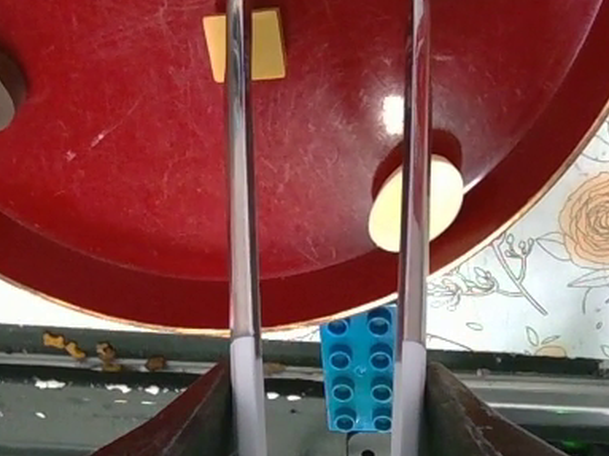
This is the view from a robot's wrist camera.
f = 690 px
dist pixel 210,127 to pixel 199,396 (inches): 6.1
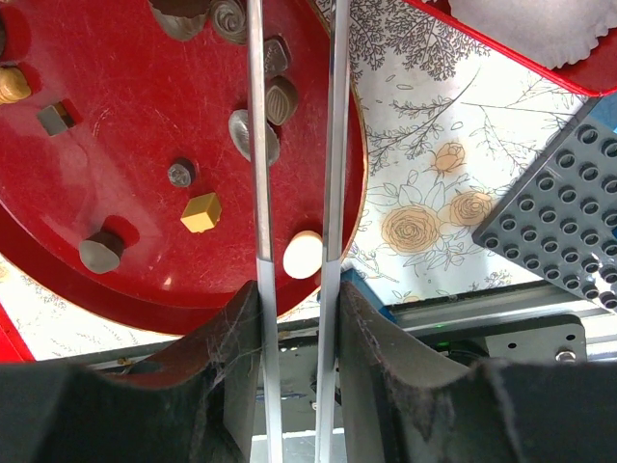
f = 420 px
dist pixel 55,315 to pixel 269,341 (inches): 13.9
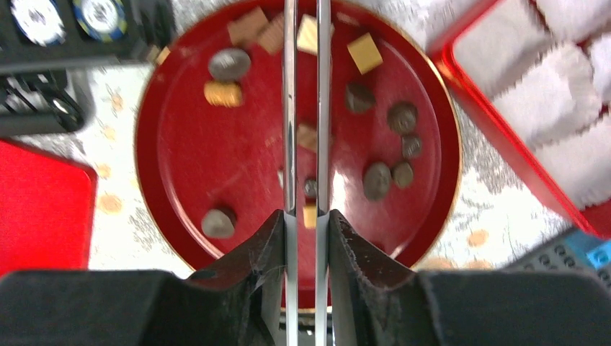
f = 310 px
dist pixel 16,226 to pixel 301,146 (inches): 14.1
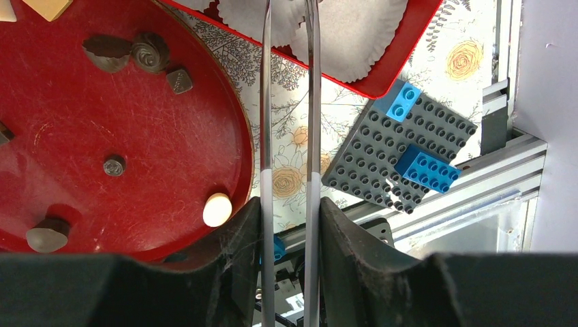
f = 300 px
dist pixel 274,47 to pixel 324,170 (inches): 5.5
